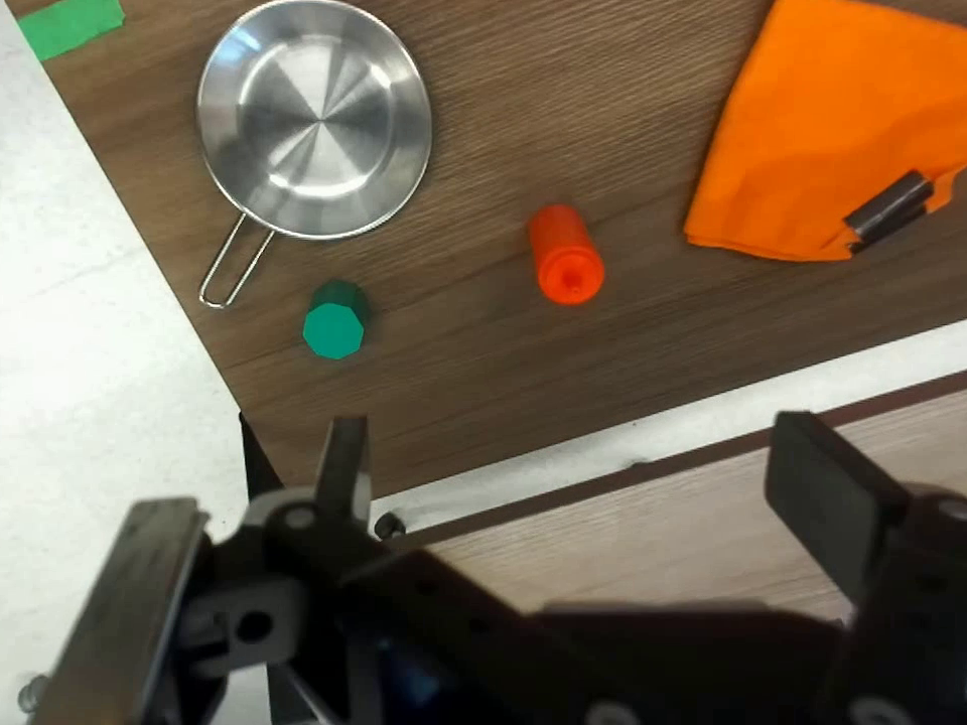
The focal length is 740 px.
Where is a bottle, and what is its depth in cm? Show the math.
Location: (565, 256)
Endpoints: (533, 261), (596, 249)
Apparent size = √((596 - 533)² + (261 - 249)²) = 64 px
True size ≈ 3.5 cm
Distance from the camera = focal length × true size / apparent size = 740 × 3.5 / 64 = 40.5 cm
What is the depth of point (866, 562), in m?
0.127
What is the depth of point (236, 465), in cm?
142.6
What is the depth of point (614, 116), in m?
0.446
